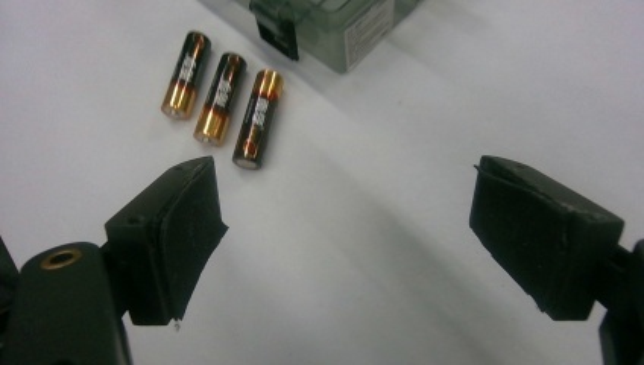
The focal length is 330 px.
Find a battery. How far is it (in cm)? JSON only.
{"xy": [257, 117], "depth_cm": 15.6}
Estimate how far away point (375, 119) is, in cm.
16.0
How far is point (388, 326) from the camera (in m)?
0.127
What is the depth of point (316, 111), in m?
0.166
